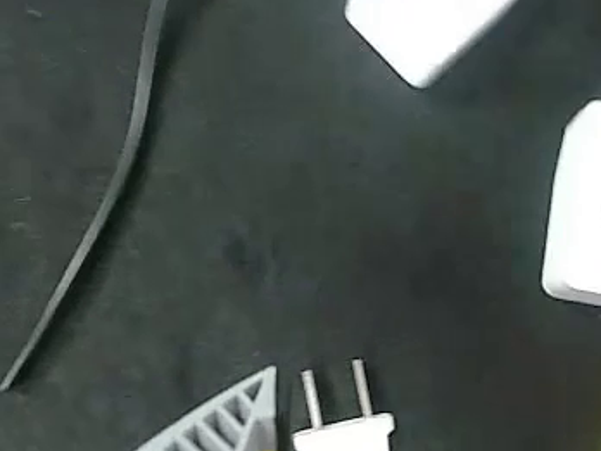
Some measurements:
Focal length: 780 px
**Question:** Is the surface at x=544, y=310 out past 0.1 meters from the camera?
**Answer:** yes

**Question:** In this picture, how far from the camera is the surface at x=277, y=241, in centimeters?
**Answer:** 20.5 centimeters

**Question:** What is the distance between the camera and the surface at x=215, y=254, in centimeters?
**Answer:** 20.4 centimeters

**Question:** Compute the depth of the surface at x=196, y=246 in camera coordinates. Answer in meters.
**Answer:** 0.204 meters

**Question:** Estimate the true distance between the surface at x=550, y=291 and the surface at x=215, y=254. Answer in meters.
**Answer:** 0.088 meters

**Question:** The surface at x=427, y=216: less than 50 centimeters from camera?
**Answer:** yes

